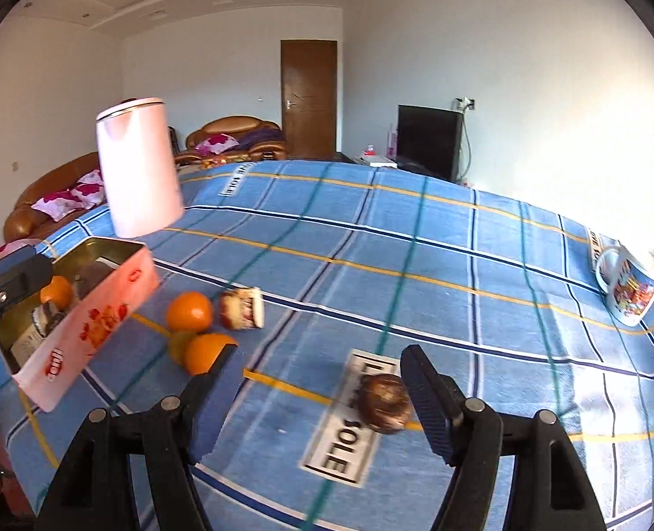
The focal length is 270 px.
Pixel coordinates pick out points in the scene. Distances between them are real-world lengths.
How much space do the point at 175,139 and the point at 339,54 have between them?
2.845 meters

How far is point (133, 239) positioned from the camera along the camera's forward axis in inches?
14.02

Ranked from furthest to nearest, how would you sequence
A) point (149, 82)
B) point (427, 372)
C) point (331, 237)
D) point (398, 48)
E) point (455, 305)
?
point (149, 82) → point (398, 48) → point (331, 237) → point (455, 305) → point (427, 372)

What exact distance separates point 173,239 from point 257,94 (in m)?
4.125

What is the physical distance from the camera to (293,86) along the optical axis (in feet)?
11.624

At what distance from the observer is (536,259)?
11.38 inches

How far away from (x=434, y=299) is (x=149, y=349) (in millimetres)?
257

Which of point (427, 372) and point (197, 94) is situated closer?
point (427, 372)

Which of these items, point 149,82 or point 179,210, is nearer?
point 179,210

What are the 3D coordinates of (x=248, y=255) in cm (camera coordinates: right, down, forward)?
(-8.9, -1.2, 30.3)

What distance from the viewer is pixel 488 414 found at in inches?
2.43

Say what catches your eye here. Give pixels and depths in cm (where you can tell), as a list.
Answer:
- printed mug (627, 289)
- yellowish fruit (180, 343): 16.7 cm
- tin (95, 316): 17.3 cm
- blue checked cloth (407, 246): 32.2 cm
- brown round fruit (382, 401): 13.8 cm

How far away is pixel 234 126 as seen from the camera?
10.719 ft

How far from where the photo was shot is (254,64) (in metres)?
3.185

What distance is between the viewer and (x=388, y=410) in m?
0.134

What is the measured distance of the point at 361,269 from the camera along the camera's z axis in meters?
0.283

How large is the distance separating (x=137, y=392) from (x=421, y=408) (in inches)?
7.37

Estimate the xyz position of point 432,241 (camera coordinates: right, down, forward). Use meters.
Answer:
(0.134, -0.031, 0.328)
